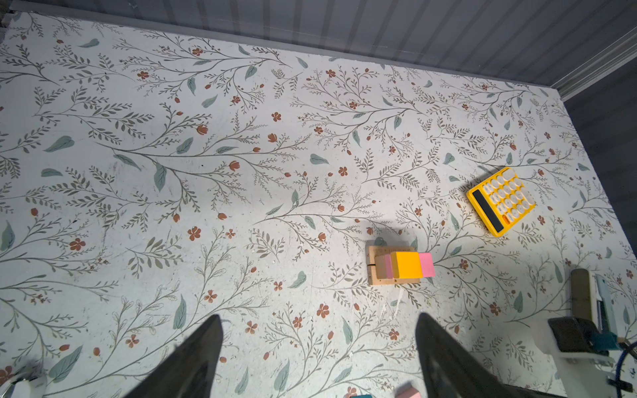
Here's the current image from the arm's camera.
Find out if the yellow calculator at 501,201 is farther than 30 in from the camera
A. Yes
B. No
B

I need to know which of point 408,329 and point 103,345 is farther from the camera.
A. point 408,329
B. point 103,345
A

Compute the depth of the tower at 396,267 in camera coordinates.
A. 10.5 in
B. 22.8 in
A

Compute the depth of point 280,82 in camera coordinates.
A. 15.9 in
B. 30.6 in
A

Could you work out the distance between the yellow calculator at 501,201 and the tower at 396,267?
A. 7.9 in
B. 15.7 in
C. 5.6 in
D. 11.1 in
D

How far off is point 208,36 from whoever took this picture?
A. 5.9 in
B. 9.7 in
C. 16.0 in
C

